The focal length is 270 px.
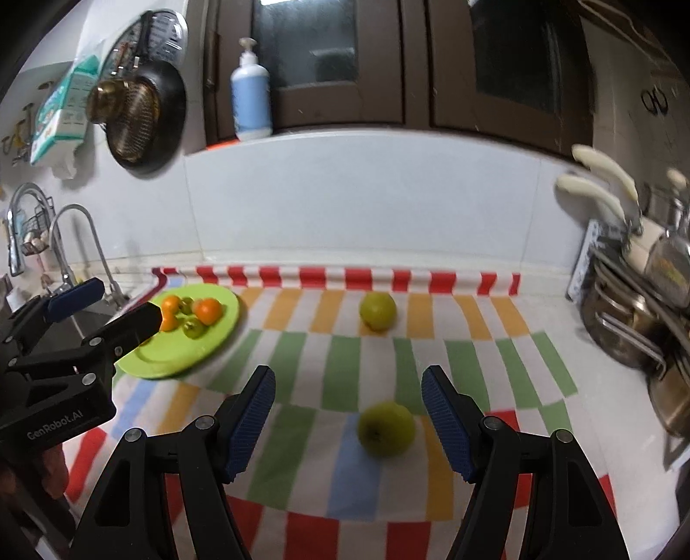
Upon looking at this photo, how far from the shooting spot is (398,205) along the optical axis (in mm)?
387

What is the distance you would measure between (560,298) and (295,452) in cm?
52.1

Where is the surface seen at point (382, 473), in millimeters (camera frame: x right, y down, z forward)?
(31, 163, 182)

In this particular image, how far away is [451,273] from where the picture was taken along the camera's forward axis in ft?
1.319

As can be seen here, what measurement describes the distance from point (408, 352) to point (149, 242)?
0.559 meters

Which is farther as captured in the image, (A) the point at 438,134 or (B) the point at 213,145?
(B) the point at 213,145

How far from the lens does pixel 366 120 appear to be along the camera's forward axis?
0.387m

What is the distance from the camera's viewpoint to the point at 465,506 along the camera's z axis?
14.3cm

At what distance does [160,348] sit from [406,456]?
0.349 m

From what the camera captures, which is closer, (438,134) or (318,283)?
(438,134)

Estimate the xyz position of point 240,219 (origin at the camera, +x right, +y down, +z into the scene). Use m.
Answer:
(-0.179, -0.105, 0.427)

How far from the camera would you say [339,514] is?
149 millimetres

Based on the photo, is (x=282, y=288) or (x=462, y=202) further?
(x=282, y=288)

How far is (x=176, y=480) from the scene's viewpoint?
0.520ft

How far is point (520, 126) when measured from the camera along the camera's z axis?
339 millimetres

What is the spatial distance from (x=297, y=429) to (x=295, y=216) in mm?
311

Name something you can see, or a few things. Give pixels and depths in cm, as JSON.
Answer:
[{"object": "lime green plate", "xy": [171, 355], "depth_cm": 30.2}, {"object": "back wall", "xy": [377, 208], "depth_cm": 39.4}]

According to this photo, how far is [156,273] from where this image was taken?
48.1 centimetres
